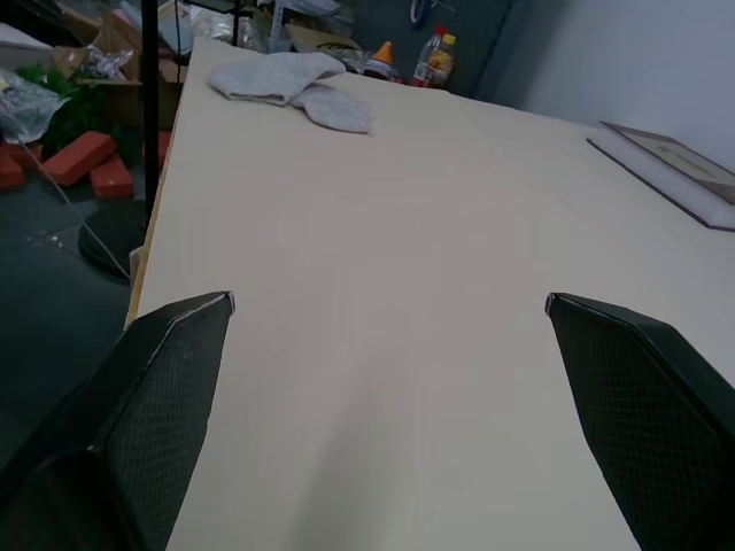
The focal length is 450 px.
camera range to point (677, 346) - 6.9 cm
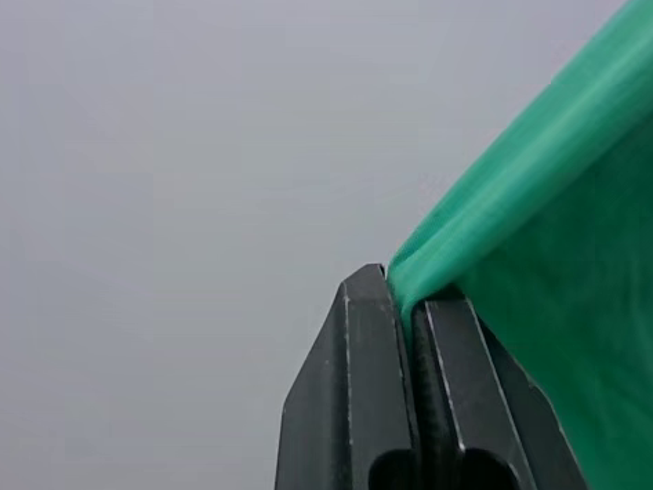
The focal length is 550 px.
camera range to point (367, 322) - 7.7 cm
